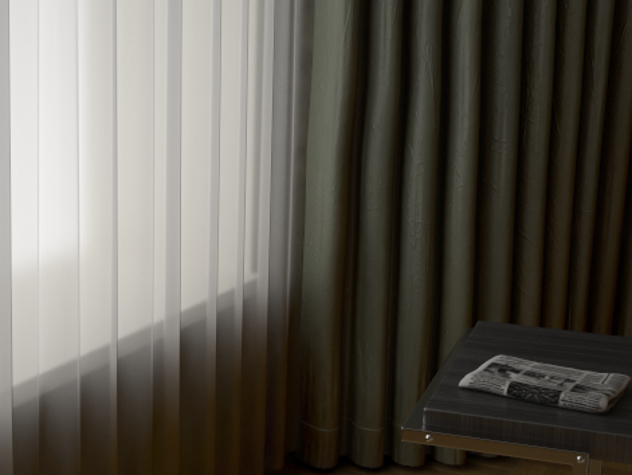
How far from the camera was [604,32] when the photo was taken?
9.16 feet

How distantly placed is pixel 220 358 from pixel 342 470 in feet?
1.75

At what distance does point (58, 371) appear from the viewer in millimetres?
1972

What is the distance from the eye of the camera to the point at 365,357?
2775mm

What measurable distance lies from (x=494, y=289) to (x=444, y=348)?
0.18 metres

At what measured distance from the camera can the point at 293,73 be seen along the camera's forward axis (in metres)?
2.54

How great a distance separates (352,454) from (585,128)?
0.97 metres

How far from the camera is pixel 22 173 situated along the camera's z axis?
183 centimetres

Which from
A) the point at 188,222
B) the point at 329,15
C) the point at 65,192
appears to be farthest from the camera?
the point at 329,15

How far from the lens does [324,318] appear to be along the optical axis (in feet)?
8.92

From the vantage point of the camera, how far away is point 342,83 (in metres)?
2.59

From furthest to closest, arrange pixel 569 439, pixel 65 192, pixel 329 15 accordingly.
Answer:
pixel 329 15 > pixel 65 192 > pixel 569 439

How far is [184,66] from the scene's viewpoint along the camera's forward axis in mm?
2227

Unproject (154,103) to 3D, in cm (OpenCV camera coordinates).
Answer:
(-29, -24, 211)

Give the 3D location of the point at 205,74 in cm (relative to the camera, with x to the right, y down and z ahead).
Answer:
(-21, -31, 225)

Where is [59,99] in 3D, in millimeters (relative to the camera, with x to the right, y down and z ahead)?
(-403, -217, 1873)

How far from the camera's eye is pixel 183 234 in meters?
2.31

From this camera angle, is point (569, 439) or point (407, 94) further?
point (407, 94)

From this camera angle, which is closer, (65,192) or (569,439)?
(569,439)

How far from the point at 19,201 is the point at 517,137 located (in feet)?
4.25

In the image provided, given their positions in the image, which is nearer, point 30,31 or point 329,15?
point 30,31

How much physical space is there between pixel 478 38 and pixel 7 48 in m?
1.22

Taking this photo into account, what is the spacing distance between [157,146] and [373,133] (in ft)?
2.17
